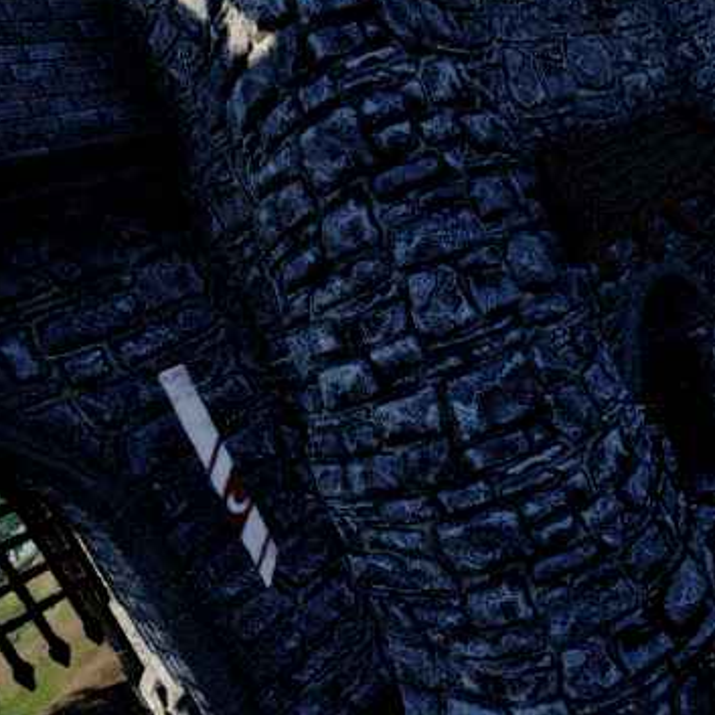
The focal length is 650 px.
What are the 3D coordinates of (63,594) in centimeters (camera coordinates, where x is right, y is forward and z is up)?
(-429, 1010, -357)

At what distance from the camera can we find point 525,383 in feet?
20.2

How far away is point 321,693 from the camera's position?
900 cm

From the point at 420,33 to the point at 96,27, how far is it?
409 cm

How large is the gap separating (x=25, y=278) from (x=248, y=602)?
4738mm

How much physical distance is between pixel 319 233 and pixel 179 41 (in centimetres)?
298

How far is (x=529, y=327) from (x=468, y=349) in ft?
2.20

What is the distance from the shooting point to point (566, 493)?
246 inches

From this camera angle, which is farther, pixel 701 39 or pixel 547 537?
pixel 701 39

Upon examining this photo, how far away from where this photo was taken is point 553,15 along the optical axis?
9.10 metres

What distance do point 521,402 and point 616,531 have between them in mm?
1785

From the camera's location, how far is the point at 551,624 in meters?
6.29

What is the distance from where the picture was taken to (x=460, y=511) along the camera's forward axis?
6.41m

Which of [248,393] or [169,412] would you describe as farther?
[248,393]

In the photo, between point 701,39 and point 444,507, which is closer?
point 444,507

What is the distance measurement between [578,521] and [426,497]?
1572 millimetres

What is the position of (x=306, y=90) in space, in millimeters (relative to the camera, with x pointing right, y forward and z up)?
(-431, 6452, 2525)

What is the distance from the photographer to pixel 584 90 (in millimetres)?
9315

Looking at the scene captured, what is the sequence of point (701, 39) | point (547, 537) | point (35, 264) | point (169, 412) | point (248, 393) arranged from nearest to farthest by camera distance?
1. point (547, 537)
2. point (35, 264)
3. point (169, 412)
4. point (248, 393)
5. point (701, 39)

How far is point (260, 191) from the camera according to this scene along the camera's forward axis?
7407 millimetres

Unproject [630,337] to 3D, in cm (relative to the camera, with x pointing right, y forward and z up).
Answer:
(399, 898, 28)

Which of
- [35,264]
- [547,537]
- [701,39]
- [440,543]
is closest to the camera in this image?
[547,537]

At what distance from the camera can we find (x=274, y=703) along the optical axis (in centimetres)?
860
